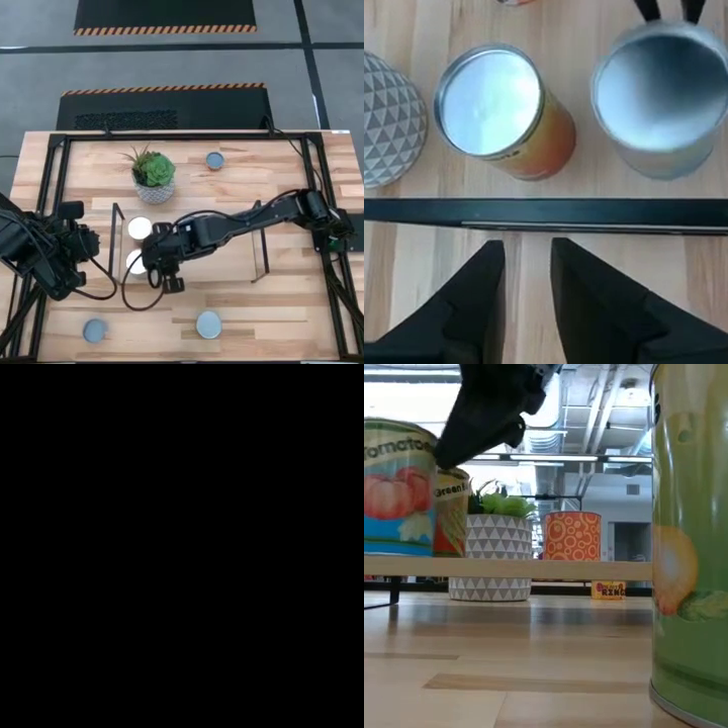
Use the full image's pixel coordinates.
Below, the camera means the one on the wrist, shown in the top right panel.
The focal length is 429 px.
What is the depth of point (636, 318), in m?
0.065
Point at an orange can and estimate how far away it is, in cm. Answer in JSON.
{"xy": [499, 115], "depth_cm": 24.6}
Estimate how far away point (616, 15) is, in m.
0.363
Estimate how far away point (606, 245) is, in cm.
35.0
